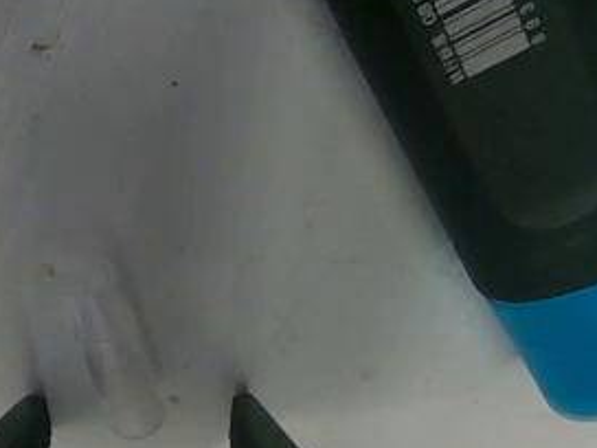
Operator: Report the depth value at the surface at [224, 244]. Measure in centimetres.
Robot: Roughly 12.2 cm.
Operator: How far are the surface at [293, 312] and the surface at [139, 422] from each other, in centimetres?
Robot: 3.7 cm
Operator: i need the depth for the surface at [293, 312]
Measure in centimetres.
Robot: Its depth is about 13.3 cm.
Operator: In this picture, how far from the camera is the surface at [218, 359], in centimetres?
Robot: Close to 13.8 cm.
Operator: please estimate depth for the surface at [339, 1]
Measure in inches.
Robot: It's about 3.6 in away.
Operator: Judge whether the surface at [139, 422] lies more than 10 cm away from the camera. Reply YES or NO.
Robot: YES
